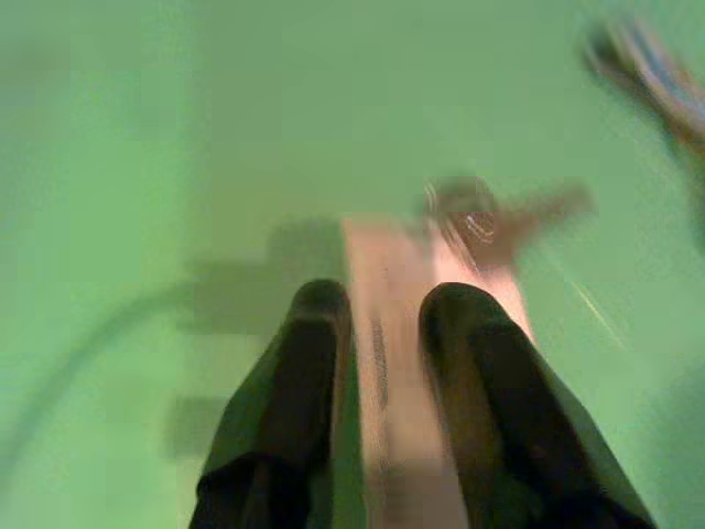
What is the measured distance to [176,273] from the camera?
130mm

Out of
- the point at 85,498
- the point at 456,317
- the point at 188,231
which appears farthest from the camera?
the point at 188,231

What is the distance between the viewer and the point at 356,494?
9.6cm

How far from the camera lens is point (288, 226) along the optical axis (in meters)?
0.132

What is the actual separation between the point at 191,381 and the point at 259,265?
0.118 ft

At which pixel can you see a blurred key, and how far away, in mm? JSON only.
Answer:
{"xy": [485, 215], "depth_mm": 129}

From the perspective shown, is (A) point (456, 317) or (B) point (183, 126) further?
(B) point (183, 126)

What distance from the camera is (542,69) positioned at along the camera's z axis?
0.505 ft

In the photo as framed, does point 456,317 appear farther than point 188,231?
No

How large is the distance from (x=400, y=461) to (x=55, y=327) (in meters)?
0.102

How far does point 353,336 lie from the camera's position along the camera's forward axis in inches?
4.05

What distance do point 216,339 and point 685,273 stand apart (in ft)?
0.449

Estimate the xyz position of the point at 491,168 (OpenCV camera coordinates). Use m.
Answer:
(0.041, -0.030, 0.135)

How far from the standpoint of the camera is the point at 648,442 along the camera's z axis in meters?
0.117

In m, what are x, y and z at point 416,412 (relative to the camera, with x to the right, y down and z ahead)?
(0.012, 0.030, 0.093)

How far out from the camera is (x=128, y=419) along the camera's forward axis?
11.4cm

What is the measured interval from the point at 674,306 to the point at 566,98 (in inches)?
2.94

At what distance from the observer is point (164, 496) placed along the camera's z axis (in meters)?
0.106
